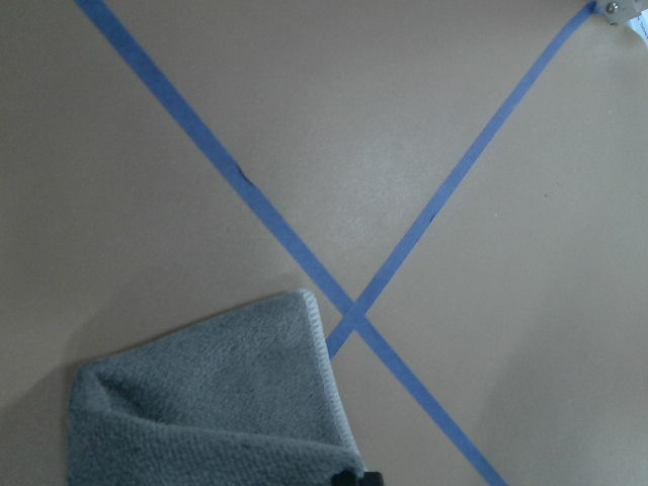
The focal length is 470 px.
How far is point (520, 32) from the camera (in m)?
0.353
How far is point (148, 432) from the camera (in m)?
0.175
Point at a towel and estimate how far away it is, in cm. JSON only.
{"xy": [228, 400], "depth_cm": 21.2}
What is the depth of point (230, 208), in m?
0.226
